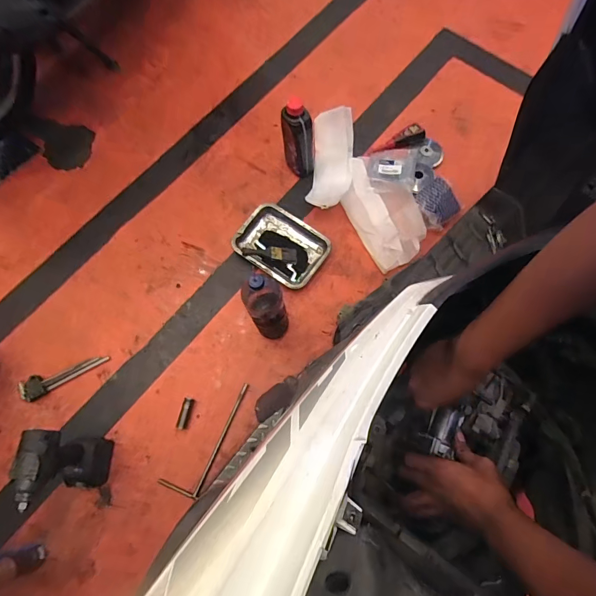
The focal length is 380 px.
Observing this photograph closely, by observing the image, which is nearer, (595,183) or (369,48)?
(595,183)

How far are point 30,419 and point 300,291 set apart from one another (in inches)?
30.81

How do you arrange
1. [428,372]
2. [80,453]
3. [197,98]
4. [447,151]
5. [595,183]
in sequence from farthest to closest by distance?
[197,98], [447,151], [80,453], [595,183], [428,372]

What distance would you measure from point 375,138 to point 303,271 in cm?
57.4

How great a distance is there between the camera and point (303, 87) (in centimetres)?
137.2

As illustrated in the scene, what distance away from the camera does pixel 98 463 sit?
2.955 ft

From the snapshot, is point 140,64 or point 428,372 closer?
point 428,372

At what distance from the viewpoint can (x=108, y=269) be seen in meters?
1.16

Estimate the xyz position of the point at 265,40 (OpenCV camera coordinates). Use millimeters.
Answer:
(-111, -976, 1533)

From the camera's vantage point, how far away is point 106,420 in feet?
3.31

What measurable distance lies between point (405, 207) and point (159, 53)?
3.721ft

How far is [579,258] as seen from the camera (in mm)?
293

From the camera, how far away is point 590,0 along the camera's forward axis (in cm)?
44.5

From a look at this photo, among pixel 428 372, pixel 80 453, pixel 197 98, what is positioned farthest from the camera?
pixel 197 98

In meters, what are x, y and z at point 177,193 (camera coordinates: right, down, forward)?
(-0.381, -0.330, 1.277)

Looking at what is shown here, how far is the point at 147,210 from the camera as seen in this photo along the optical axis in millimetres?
1249

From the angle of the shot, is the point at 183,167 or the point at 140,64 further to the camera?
the point at 140,64

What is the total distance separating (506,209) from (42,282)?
1.33 metres

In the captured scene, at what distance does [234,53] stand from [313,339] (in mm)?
1176

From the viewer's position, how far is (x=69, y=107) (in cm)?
150.3

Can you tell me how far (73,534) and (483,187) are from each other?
1.46m

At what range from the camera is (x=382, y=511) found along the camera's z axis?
32.8 cm

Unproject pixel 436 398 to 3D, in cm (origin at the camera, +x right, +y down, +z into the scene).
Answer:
(17.5, 12.7, 44.8)
